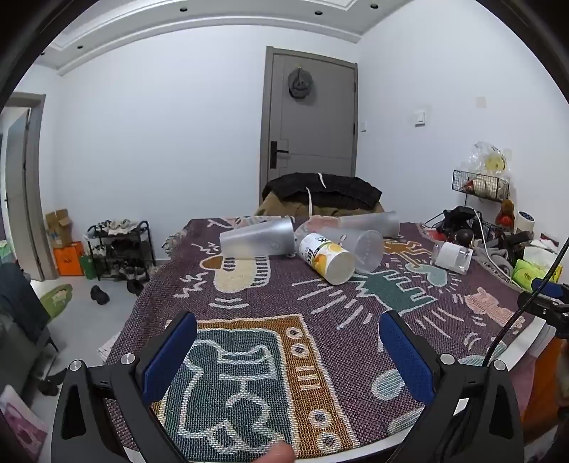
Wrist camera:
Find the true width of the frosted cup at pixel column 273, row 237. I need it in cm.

6.8 centimeters

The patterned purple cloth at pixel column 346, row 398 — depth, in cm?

16.9 centimeters

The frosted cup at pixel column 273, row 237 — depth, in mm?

444 millimeters

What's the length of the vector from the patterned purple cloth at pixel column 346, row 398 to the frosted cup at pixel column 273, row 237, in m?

0.332 meters

